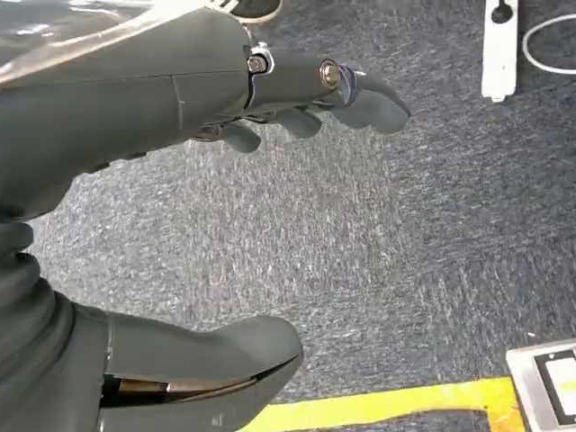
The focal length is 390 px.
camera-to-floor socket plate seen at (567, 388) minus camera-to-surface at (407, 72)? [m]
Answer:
-0.273 m.
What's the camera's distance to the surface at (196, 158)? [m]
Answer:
0.950 m.
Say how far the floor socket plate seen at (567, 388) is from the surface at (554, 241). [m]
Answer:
0.212 m.
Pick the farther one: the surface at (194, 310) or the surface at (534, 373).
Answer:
The surface at (194, 310).
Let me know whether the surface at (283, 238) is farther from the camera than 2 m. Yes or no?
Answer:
No.
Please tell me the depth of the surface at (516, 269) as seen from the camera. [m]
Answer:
0.593 m.
